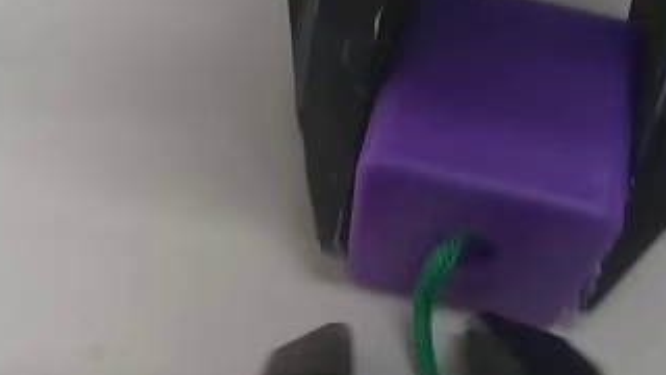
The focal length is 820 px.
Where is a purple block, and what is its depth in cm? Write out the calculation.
Location: (500, 121)
Opposite edges: (464, 305), (534, 3)
Apparent span = √((534 - 464)² + (305 - 3)²) = 310 px
Real span ≈ 3.7 cm
Distance = focal length · real span / apparent span = 820 · 3.7 / 310 = 9.8 cm
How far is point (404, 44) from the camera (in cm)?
9.5
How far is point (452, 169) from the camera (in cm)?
8.7
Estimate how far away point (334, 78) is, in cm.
9.3
